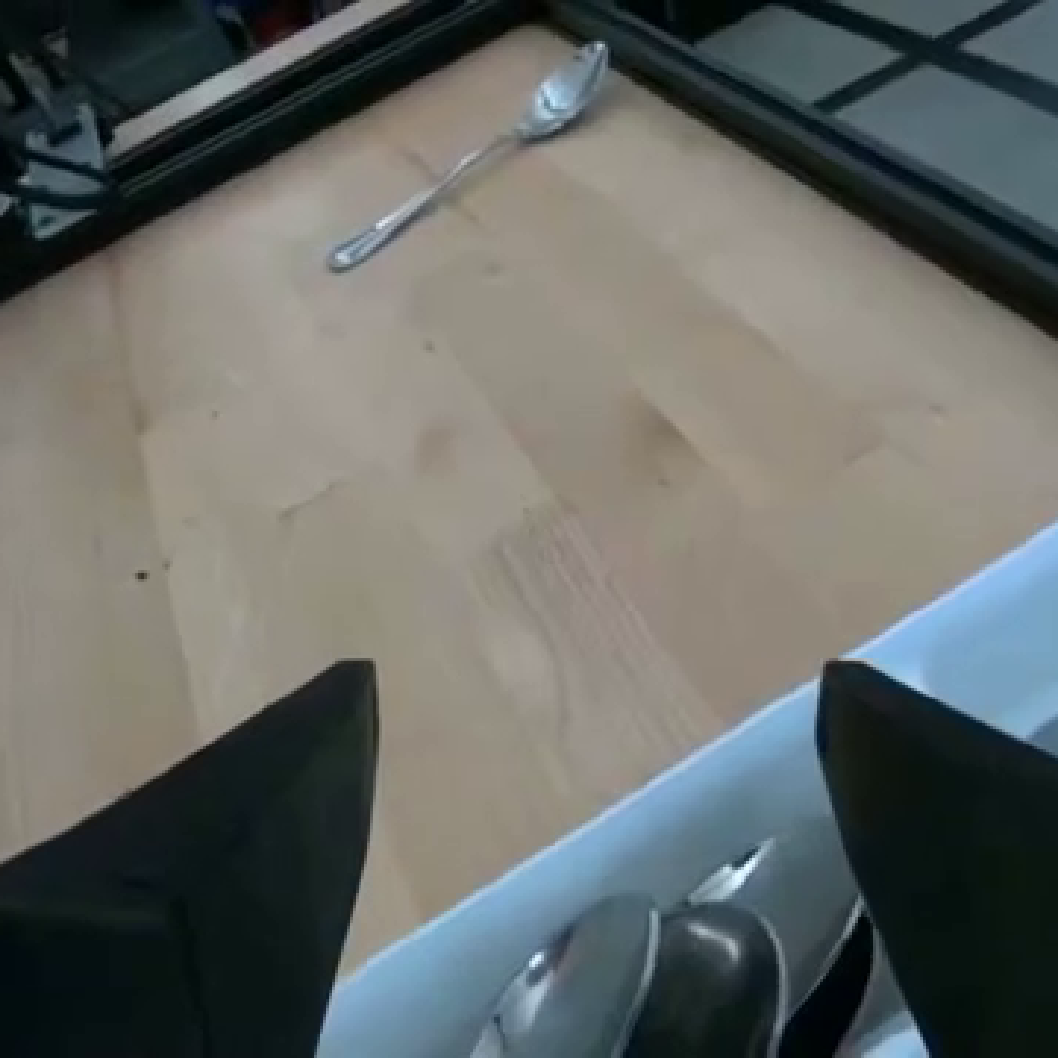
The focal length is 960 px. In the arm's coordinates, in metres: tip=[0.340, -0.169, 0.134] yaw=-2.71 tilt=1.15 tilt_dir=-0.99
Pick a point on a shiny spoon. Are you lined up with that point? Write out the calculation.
Shiny spoon: at (715, 1000)
Going straight down, the gripper lands at: (732, 962)
Offset right in the image ~ -0.004 m
Offset up in the image ~ -0.006 m
Image right, in the arm's axes = (cos(yaw), sin(yaw)) = (cos(-2.71), sin(-2.71)) = (-0.908, -0.418)
Image up, in the arm's axes = (-sin(yaw), cos(yaw)) = (0.418, -0.908)
Move = offset right * image right + offset up * image up = -0.004 * (-0.908, -0.418) + (-0.006) * (0.418, -0.908) = (0.001, 0.007) m
Target = tip + move = (0.340, -0.169) + (0.001, 0.007) = (0.341, -0.162) m
Distance to move = sqrt(0.001**2 + 0.007**2) = 0.007 m
Lined up (within 0.02 m)? 0.007 < 0.02, so yes
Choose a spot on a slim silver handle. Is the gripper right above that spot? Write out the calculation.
Slim silver handle: at (348, 254)
Going straight down, the gripper lands at: (732, 962)
Offset right in the image ~ -0.141 m
Offset up in the image ~ 0.370 m
Image right, in the arm's axes = (cos(yaw), sin(yaw)) = (cos(-2.71), sin(-2.71)) = (-0.908, -0.418)
Image up, in the arm's axes = (-sin(yaw), cos(yaw)) = (0.418, -0.908)
Move = offset right * image right + offset up * image up = -0.141 * (-0.908, -0.418) + 0.370 * (0.418, -0.908) = (0.283, -0.277) m
Target = tip + move = (0.340, -0.169) + (0.283, -0.277) = (0.623, -0.446) m
Distance to move = sqrt(0.283**2 + (-0.277)**2) = 0.396 m
Lined up (within 0.02 m)? 0.396 >= 0.02, so no
